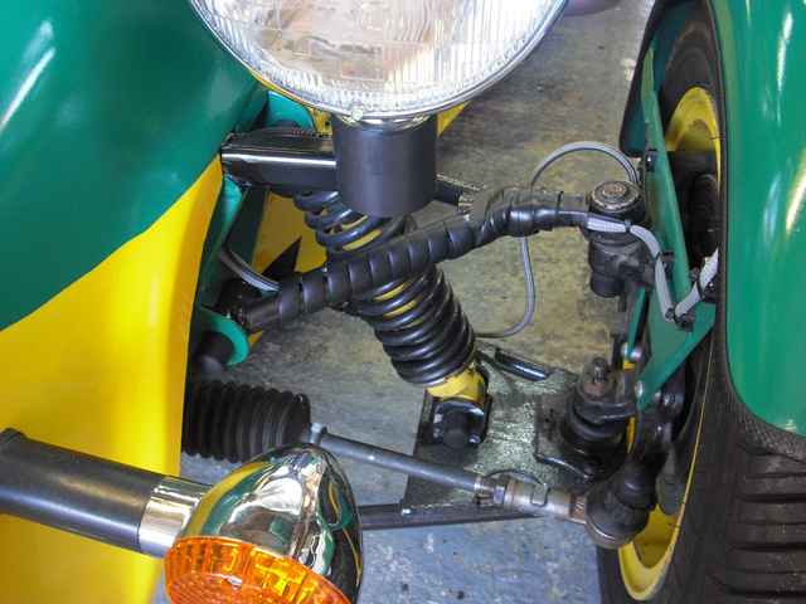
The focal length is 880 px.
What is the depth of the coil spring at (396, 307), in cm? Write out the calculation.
Edge pixels: (319, 192), (446, 381)
Actual size ≈ 16.8 cm
Size in the image = √((446 − 319)² + (381 − 192)²) = 228 px
Depth = focal length × actual size / size in the image = 880 × 16.8 / 228 = 64.8 cm
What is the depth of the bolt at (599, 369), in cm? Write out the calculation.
Edge pixels: (600, 356), (600, 382)
Actual size ≈ 2.1 cm
Size in the image = 382 − 356 = 26 px
Depth = focal length × actual size / size in the image = 880 × 2.1 / 26 = 71.1 cm
